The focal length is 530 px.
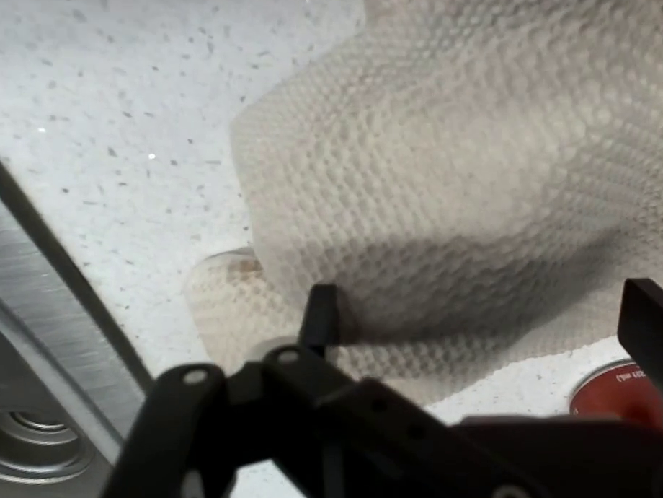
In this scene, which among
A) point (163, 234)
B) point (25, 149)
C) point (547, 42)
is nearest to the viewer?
point (547, 42)

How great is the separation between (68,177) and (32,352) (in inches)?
3.78

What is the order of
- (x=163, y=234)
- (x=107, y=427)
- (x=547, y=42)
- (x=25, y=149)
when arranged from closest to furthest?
(x=547, y=42) → (x=25, y=149) → (x=163, y=234) → (x=107, y=427)

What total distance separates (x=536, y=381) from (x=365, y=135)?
0.621ft

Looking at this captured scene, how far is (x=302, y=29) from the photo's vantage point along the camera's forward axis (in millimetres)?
164

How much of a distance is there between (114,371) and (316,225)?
0.143m

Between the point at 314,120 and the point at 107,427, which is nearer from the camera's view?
the point at 314,120

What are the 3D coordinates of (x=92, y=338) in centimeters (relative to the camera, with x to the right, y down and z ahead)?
(-10.1, 3.8, 23.6)

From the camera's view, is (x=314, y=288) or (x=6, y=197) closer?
(x=314, y=288)

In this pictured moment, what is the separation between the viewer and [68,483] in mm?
542

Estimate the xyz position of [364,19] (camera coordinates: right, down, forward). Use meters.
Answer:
(0.010, -0.071, 0.162)

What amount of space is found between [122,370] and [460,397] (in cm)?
16.8

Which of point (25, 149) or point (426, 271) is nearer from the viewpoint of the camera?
point (426, 271)

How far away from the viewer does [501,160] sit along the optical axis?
0.144 metres

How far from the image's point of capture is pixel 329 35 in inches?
6.47

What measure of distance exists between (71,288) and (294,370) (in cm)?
14.7

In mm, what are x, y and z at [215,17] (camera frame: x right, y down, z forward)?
(-35, -70, 162)

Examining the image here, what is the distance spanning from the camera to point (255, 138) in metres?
0.172

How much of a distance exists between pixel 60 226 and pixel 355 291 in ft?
0.387

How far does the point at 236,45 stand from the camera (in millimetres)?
167

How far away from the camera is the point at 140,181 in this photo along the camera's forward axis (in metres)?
0.195

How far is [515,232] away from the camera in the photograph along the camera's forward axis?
14.8 centimetres

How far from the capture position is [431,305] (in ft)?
0.525
